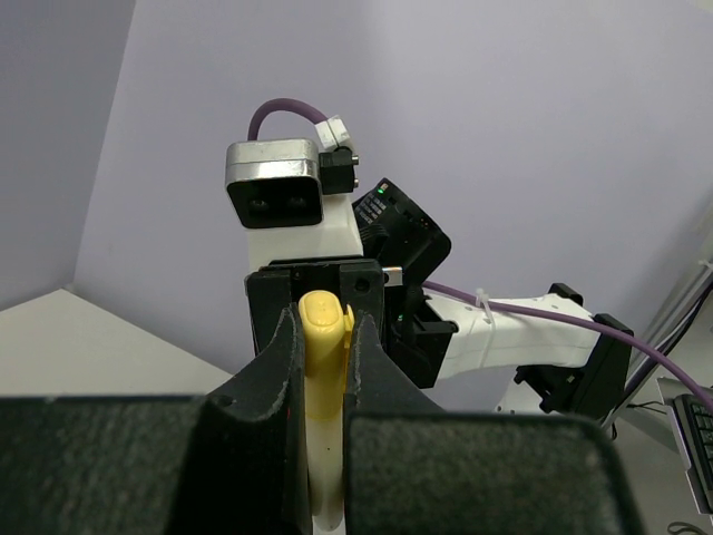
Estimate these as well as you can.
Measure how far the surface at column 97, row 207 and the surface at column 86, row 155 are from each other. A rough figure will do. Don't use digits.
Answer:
eleven centimetres
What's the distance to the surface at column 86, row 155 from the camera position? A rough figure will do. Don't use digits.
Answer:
seventy-eight centimetres
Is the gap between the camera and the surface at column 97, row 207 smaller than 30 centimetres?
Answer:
no
